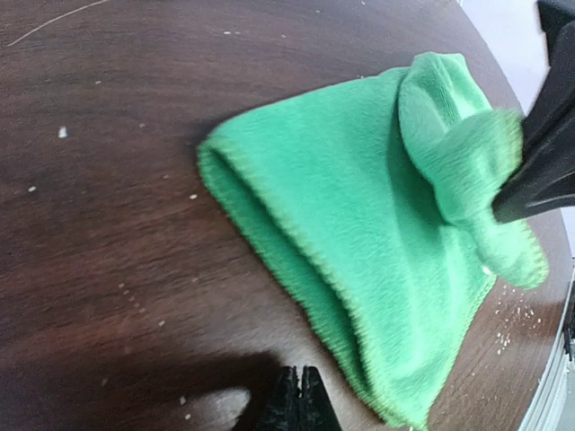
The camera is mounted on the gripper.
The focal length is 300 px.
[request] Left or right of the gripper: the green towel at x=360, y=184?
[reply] The answer is right.
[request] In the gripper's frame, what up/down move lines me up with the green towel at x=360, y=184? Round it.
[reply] Move the gripper 5 cm up.
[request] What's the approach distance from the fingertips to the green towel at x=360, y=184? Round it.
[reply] Around 6 cm forward.
